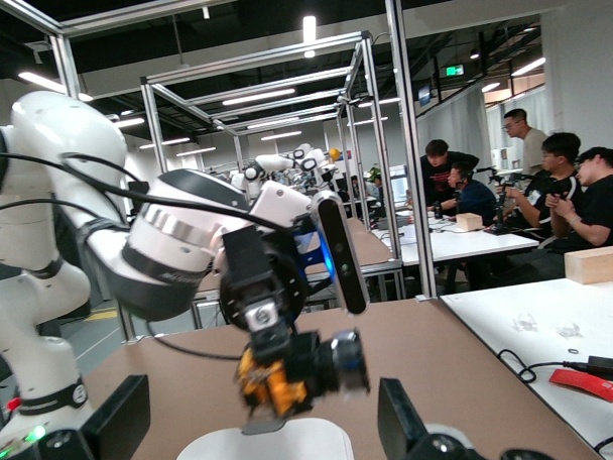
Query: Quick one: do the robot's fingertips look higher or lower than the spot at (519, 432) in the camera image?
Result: Higher.
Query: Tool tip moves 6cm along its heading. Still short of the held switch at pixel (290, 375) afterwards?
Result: Yep.
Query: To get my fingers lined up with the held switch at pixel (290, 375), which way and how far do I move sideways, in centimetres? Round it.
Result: 1cm to the right.
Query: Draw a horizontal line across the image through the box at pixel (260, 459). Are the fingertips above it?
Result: Yep.
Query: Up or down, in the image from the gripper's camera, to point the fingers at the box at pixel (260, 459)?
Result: Down.
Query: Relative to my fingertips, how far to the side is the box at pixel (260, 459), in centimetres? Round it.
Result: 3cm to the left.
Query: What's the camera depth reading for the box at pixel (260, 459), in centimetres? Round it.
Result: 49cm.
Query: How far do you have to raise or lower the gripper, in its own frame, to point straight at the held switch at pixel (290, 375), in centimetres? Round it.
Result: 6cm down.
